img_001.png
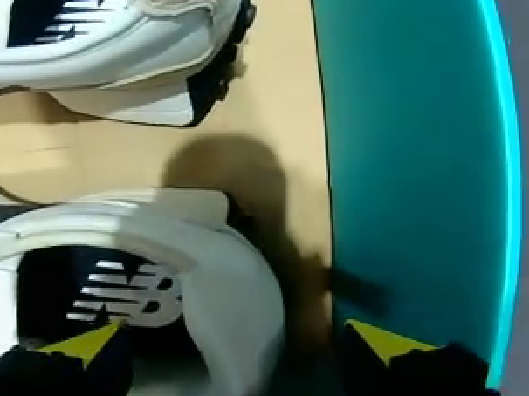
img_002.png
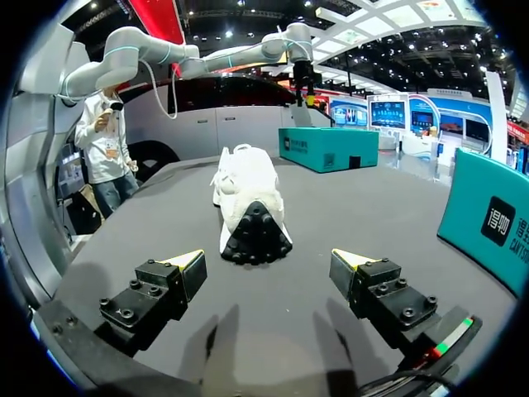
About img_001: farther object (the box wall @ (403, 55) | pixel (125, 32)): the box wall @ (403, 55)
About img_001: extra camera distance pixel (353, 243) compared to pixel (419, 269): 59 mm
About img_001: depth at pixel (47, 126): 183 mm
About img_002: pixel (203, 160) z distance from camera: 919 mm
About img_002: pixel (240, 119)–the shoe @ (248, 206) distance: 2618 mm
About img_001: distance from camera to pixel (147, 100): 166 mm
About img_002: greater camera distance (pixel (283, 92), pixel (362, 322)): pixel (283, 92)
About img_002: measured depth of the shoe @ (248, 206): 172 mm
